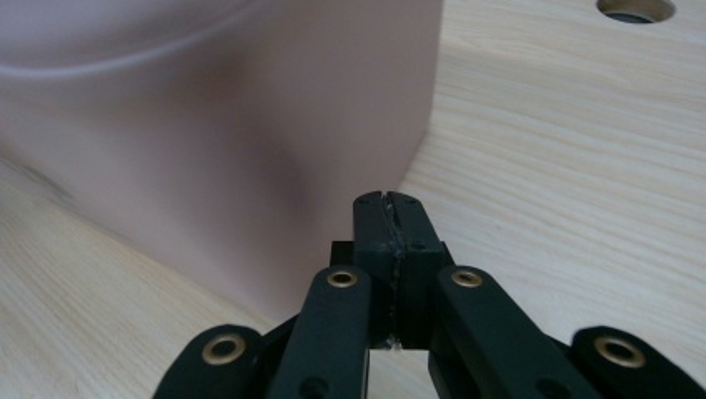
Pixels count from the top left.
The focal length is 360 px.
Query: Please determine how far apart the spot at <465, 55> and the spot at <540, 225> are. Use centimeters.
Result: 14.0 cm
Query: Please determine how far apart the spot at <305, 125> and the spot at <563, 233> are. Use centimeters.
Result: 13.9 cm
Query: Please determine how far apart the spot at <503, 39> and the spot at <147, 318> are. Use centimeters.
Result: 28.0 cm
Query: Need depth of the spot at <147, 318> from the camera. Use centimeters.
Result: 16.1 cm
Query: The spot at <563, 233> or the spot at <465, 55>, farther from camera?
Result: the spot at <465, 55>
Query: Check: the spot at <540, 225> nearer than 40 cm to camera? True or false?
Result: true
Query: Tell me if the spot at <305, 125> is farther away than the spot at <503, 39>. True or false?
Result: false
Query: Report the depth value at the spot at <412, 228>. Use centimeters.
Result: 8.6 cm
